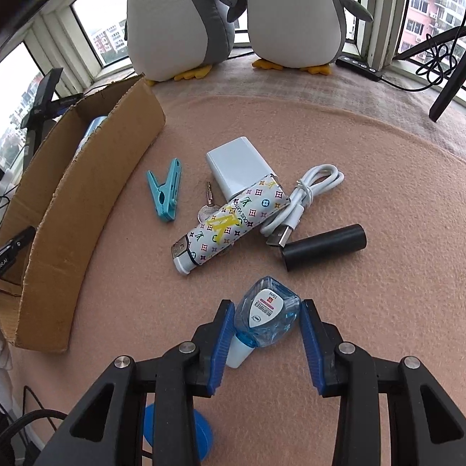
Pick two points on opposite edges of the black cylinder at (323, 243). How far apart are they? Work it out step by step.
Real span ≈ 1.4 cm
Endpoints: (320, 234), (327, 257)
Span in the image = √((327 - 320)² + (257 - 234)²) = 24 px
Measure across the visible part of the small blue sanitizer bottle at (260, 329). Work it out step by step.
Real span ≈ 2.7 cm
Endpoints: (235, 311), (277, 341)
Span in the image = √((277 - 235)² + (341 - 311)²) = 52 px
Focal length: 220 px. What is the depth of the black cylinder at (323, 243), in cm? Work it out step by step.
Distance = focal length × real span / span in the image = 220 × 1.4 / 24 = 12.8 cm
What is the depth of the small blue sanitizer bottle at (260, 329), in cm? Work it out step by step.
Distance = focal length × real span / span in the image = 220 × 2.7 / 52 = 11.4 cm
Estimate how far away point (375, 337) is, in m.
0.117
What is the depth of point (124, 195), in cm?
16.8
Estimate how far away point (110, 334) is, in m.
0.129
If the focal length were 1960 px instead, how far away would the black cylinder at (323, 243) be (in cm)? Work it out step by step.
Distance = focal length × real span / span in the image = 1960 × 1.4 / 24 = 114.3 cm
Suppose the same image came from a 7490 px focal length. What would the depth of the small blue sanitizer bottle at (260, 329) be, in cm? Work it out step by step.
Distance = focal length × real span / span in the image = 7490 × 2.7 / 52 = 388.9 cm
